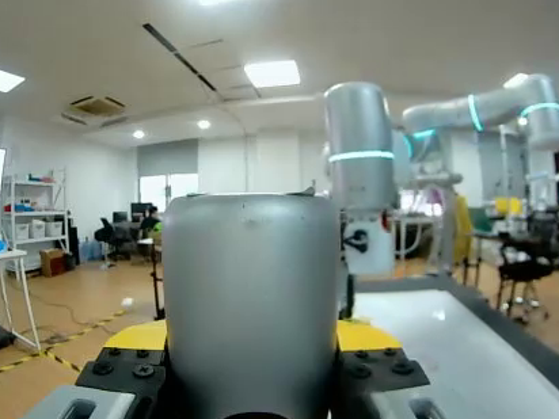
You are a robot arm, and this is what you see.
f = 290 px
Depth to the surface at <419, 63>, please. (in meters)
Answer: 2.8 m
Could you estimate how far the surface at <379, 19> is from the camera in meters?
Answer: 2.1 m
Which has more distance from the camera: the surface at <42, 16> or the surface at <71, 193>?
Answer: The surface at <71, 193>
